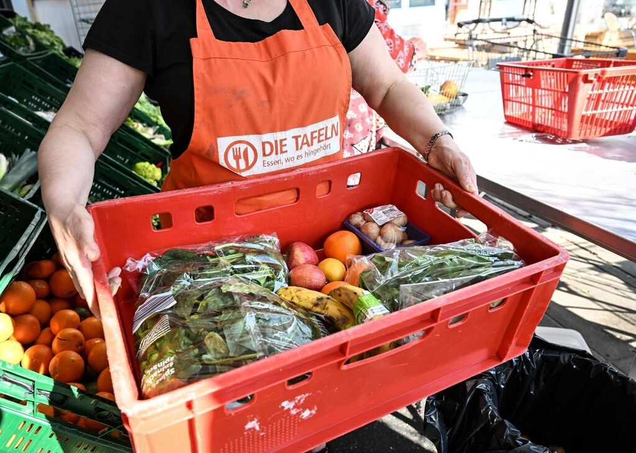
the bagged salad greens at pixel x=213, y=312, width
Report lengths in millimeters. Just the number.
210
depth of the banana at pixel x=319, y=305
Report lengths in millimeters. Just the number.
841
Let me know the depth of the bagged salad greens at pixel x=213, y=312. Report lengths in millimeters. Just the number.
796
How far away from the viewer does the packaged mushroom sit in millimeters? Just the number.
1077
